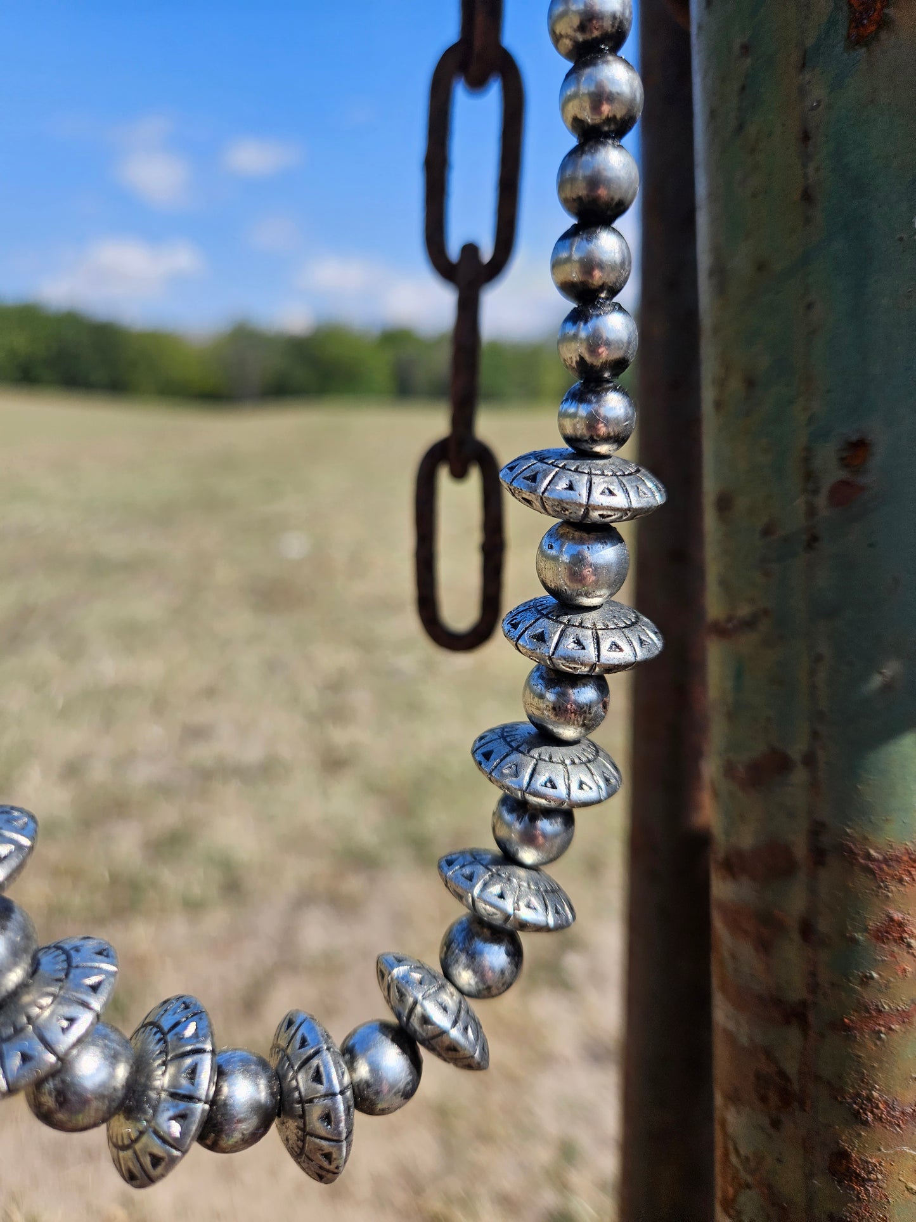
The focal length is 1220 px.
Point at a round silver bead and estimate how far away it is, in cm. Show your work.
Location: (85, 1083)
Edges: (47, 1124), (127, 1039)
Span in pixels = √((127 - 47)² + (1124 - 1039)²) = 117 px
Real span ≈ 1.0 cm
Distance from the camera = focal length · real span / span in pixels = 1220 · 1.0 / 117 = 10.4 cm
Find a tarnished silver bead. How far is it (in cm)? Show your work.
Location: (164, 1091)
Edges: (137, 1187), (191, 999)
Span in pixels = √((191 - 137)² + (1187 - 999)²) = 196 px
Real span ≈ 1.7 cm
Distance from the camera = focal length · real span / span in pixels = 1220 · 1.7 / 196 = 10.6 cm
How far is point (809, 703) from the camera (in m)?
0.106
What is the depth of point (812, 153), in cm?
10.2
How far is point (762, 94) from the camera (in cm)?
10.5
